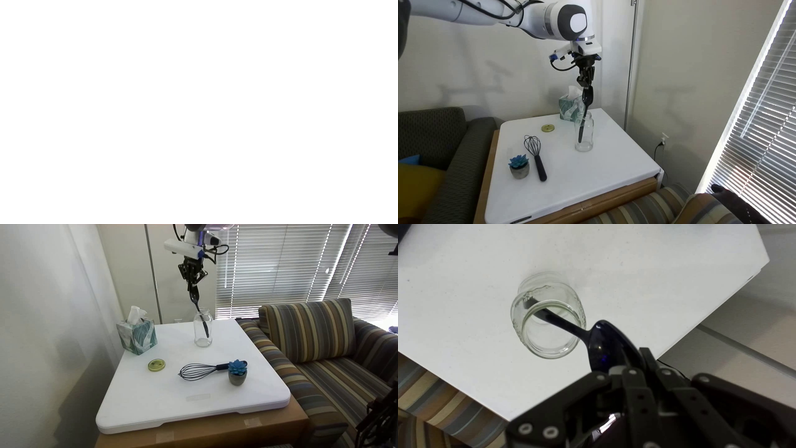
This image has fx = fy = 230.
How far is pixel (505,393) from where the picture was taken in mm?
Maybe 429 mm.
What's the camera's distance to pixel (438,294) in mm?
Roughly 343 mm.
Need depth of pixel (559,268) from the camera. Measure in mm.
Around 367 mm.
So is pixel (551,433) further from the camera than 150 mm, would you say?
No
